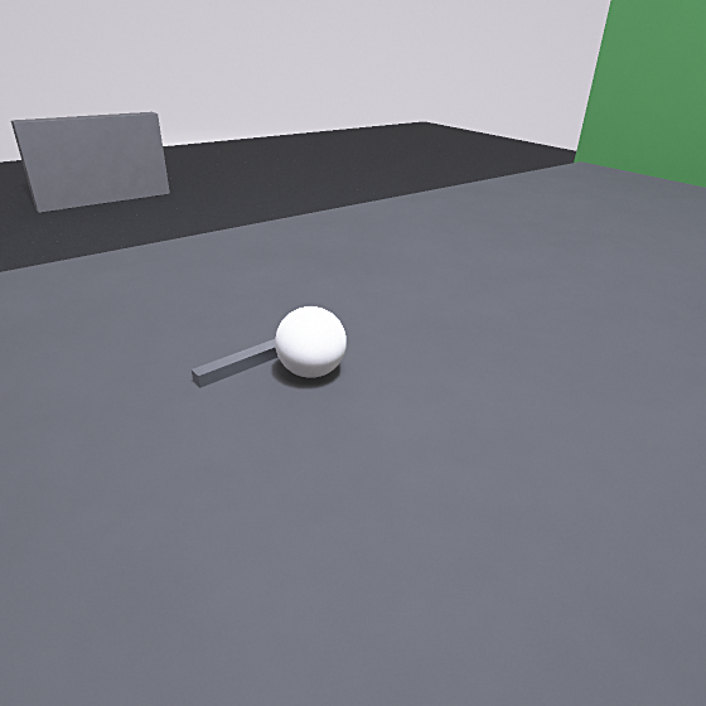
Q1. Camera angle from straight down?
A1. 59°.

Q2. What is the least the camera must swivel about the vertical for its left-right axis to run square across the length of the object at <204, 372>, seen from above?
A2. 48°.

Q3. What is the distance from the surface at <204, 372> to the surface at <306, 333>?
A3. 0.062 m.

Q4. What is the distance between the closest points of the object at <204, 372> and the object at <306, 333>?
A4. 0.008 m.

